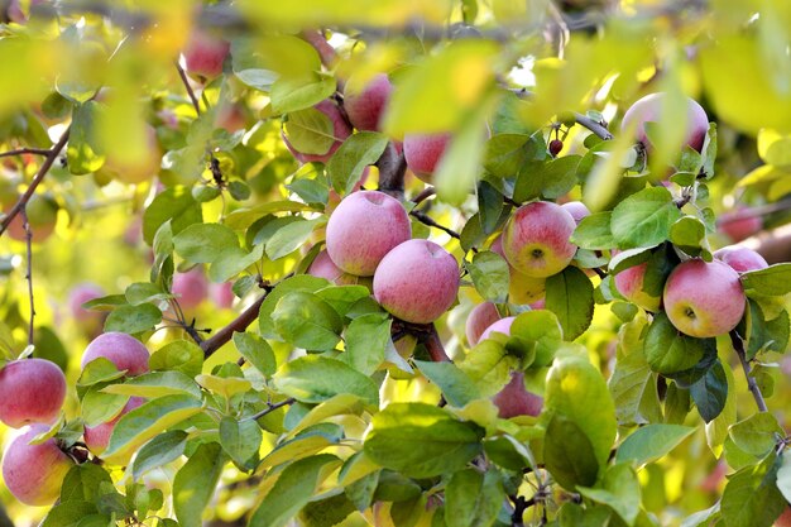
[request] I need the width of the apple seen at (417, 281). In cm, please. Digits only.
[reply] 7.2
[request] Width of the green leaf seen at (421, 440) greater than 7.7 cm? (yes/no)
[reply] no
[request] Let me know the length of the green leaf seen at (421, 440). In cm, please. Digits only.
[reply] 8.0
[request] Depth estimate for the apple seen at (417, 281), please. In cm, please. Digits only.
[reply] 126.5
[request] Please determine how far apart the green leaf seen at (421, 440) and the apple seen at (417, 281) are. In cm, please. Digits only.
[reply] 19.7
